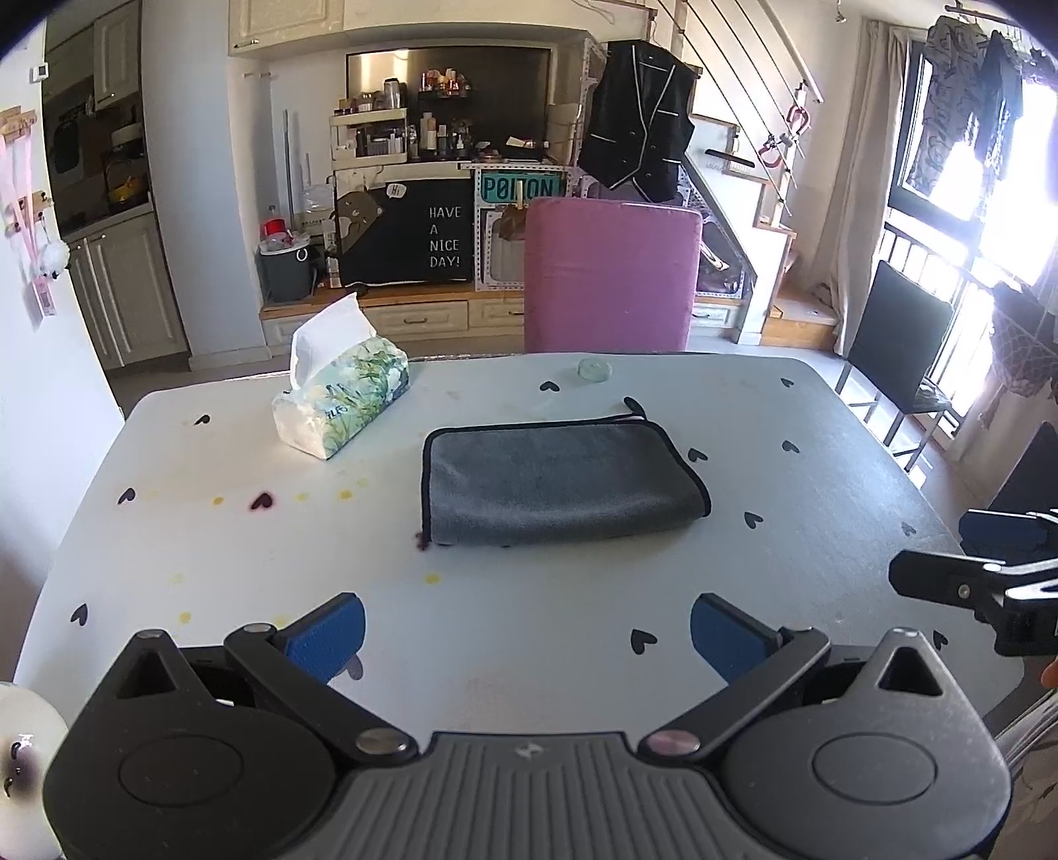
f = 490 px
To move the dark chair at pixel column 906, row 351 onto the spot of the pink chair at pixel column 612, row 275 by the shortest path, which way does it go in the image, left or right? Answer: left
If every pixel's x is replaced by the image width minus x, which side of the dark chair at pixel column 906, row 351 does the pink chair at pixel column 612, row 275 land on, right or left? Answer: right
